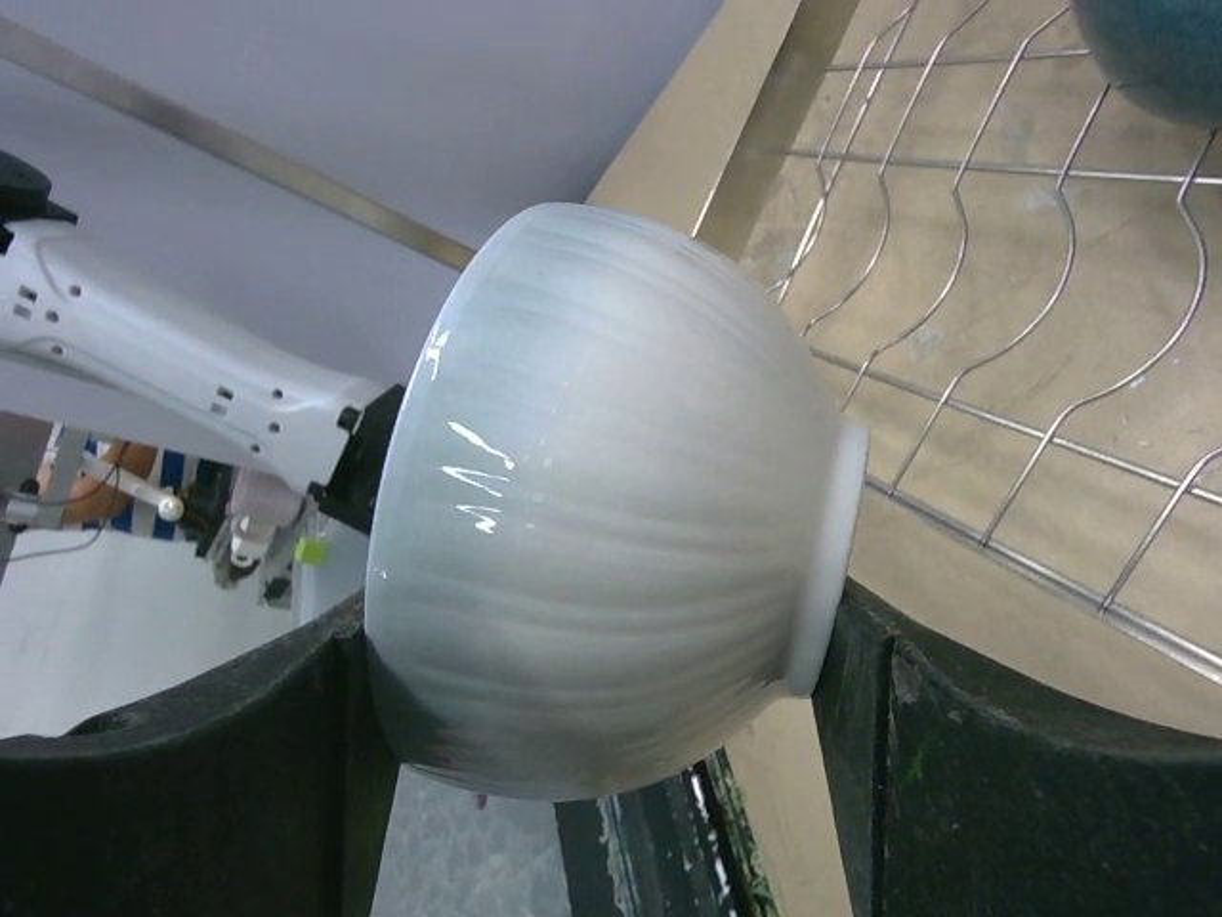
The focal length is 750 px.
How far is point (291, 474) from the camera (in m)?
0.404
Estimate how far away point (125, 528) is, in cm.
163.4
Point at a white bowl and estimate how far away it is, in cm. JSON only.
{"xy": [592, 499], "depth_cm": 10.1}
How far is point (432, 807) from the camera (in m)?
0.537
